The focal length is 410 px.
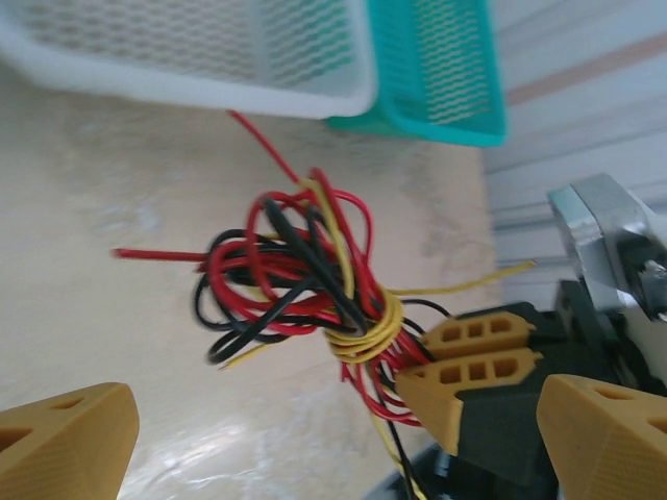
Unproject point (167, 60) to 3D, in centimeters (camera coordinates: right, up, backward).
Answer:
(-12.7, 14.7, -31.7)

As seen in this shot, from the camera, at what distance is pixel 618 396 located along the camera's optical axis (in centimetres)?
7.8

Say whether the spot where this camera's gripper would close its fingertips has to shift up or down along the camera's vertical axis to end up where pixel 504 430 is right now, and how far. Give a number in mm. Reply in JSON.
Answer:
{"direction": "down", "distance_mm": 42}

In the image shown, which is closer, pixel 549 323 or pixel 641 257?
pixel 641 257

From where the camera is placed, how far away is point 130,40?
0.981 ft

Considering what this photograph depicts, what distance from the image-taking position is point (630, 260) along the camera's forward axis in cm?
13.1

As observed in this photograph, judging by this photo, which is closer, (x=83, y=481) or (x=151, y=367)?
(x=83, y=481)

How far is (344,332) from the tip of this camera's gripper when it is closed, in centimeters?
7.6

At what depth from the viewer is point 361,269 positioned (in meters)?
0.16

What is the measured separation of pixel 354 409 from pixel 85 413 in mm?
386

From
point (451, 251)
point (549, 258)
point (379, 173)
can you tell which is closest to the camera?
point (379, 173)

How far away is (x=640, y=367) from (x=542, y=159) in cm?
62.0

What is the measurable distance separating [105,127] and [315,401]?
296 mm

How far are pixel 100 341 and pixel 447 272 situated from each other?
45.2 cm

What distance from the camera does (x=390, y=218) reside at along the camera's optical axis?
504 millimetres

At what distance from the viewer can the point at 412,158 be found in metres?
0.55

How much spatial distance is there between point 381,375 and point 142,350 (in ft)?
0.59

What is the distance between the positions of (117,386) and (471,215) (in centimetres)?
63.2

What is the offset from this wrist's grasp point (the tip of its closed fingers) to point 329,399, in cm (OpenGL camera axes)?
(0.0, -11.8, -31.3)

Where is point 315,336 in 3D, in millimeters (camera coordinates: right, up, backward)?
(-14, -89, -402)

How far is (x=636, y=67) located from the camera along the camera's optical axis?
0.59m

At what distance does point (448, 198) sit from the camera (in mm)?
607

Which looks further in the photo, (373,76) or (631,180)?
(631,180)

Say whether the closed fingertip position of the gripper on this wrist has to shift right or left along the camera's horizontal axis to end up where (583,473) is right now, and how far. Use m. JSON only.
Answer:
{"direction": "right", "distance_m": 0.049}

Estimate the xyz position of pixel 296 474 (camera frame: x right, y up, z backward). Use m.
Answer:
(-0.030, -0.208, -0.369)

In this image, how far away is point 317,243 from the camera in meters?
0.14

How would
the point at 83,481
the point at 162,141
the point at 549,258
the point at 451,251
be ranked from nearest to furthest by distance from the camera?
1. the point at 83,481
2. the point at 162,141
3. the point at 451,251
4. the point at 549,258
